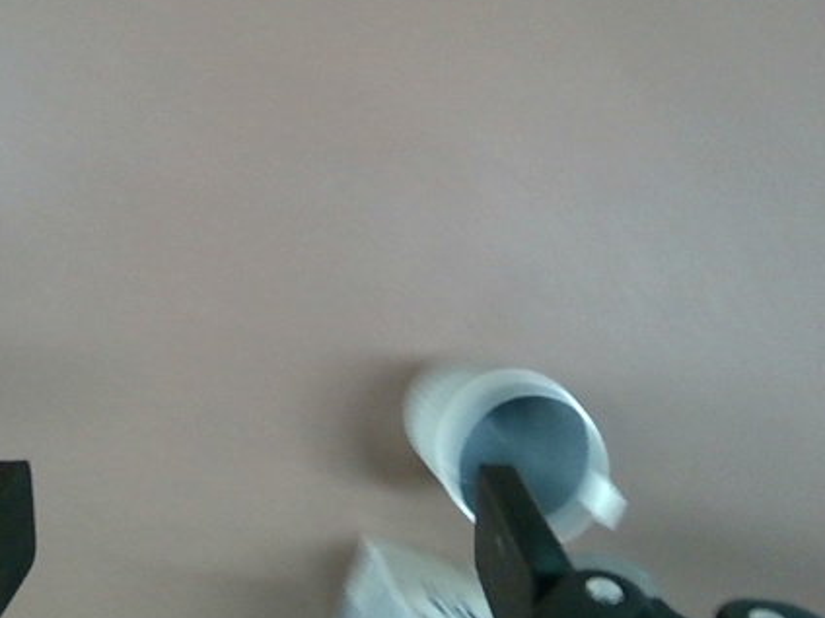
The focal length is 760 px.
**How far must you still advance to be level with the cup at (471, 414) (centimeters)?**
21.7 cm

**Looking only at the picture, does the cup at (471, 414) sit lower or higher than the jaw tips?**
Higher

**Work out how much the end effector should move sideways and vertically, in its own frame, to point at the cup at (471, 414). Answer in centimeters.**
9.7 cm to the right / 5.3 cm down

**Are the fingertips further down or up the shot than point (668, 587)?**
Up

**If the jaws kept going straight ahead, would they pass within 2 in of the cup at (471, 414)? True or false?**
False

